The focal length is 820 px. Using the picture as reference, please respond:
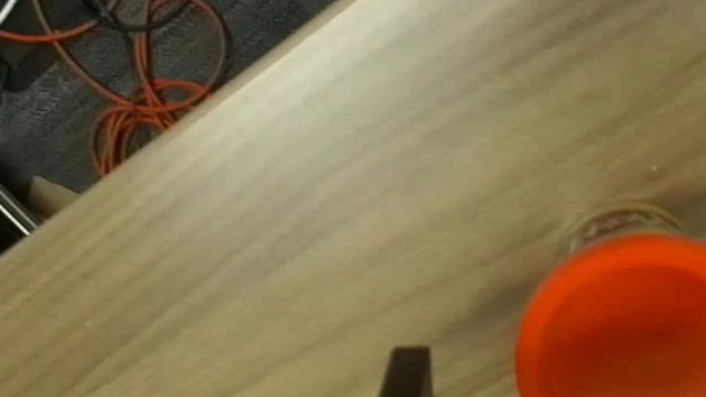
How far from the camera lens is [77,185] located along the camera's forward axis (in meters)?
1.474

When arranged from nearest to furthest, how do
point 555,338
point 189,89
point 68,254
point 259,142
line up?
point 555,338, point 259,142, point 68,254, point 189,89

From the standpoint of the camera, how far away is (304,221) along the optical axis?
0.218 metres

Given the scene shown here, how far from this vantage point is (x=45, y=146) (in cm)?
146.8

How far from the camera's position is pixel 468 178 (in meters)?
0.204

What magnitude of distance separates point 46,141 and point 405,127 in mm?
1358

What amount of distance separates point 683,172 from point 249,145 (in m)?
0.108

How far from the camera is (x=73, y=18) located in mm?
1394

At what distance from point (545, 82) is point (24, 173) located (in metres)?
1.420

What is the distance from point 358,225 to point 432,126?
0.107 feet

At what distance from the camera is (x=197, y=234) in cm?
22.6

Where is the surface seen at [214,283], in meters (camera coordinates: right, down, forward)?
(-0.036, 0.023, 0.229)

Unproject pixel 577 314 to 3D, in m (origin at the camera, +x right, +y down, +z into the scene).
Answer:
(0.043, 0.022, 0.152)

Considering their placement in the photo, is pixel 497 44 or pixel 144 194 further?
pixel 144 194

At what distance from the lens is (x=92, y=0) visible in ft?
4.521

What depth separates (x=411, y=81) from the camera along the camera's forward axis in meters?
0.201

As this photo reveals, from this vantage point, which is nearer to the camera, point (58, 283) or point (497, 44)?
point (497, 44)

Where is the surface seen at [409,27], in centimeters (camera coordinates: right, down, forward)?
(1.4, -4.0, 19.8)

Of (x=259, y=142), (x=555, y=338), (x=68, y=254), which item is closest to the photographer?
(x=555, y=338)

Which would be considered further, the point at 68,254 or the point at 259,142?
the point at 68,254

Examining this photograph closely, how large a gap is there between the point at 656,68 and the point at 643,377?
7.5cm

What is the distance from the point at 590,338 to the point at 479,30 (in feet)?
0.260

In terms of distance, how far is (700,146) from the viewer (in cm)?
18.8
